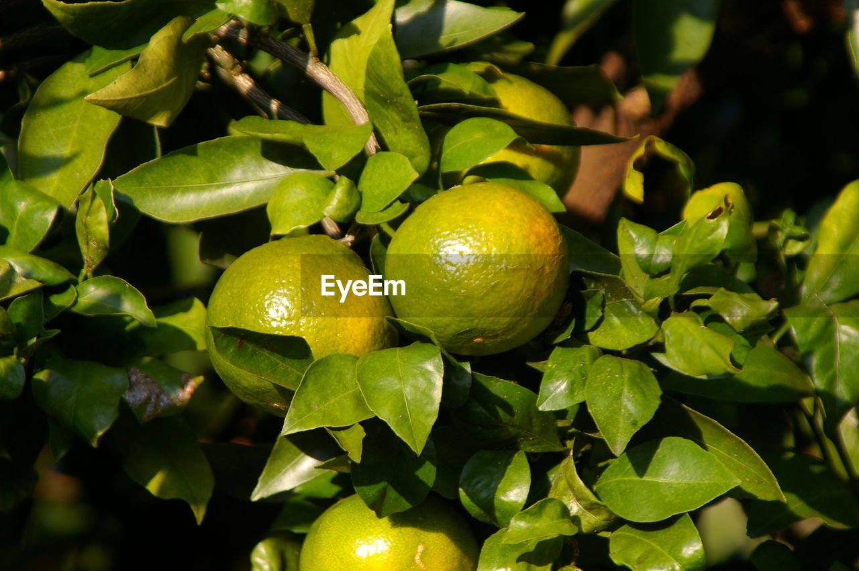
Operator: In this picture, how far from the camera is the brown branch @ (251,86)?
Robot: 41.5 cm.
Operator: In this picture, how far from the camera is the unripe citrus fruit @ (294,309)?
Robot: 36.7 cm.
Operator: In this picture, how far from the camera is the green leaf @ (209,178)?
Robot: 40.2 cm.
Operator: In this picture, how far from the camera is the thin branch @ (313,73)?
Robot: 40.5 cm.
